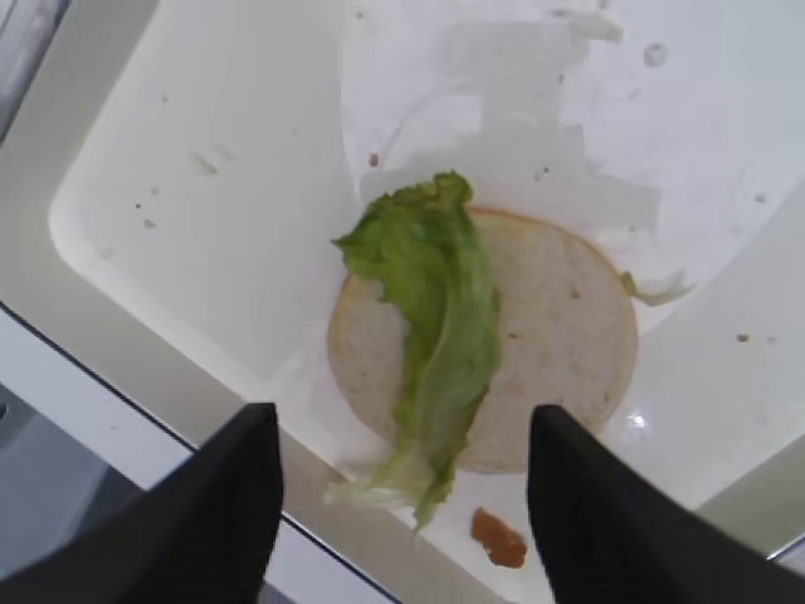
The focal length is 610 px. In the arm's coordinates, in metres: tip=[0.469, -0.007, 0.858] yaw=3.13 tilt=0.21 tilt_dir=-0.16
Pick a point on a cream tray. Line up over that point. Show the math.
Cream tray: pixel (189, 253)
Going straight down, the gripper lands at: (435, 360)
Gap right in the image ≈ -0.089 m
Gap up in the image ≈ 0.010 m
Image right, in the arm's axes = (cos(yaw), sin(yaw)) = (cos(3.13), sin(3.13)) = (-1.000, 0.012)
Image up, in the arm's axes = (-sin(yaw), cos(yaw)) = (-0.012, -1.000)
Move = gap right * image right + gap up * image up = -0.089 * (-1.000, 0.012) + 0.010 * (-0.012, -1.000) = (0.089, -0.011) m
Target = tip + move = (0.469, -0.007) + (0.089, -0.011) = (0.558, -0.018) m
Distance to move = sqrt(0.089^2 + (-0.011)^2) = 0.090 m
Lined up to begin with (within 0.02 m)? 0.090 >= 0.02, so no
